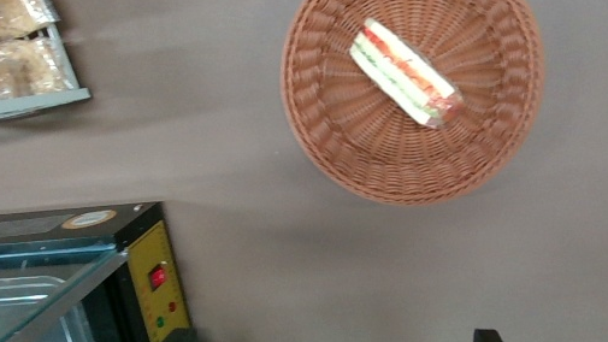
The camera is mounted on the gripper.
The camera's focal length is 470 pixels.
Operator: If the robot picked up the round reddish-brown wicker basket located at (336,133), which horizontal direction would it need to carry it to reach the black sealing machine located at (70,302)?
[A] right [B] left
Robot: [B]
Operator: Across the image, toward the sandwich located at (401,75), which way does the black sealing machine located at (70,302) need to go? Left or right?
[A] left [B] right
Robot: [B]
Operator: Would the gripper's fingertips stop short of the black sealing machine located at (70,302) on a forward move of 0.6 m?
[A] Yes [B] No
Robot: [B]
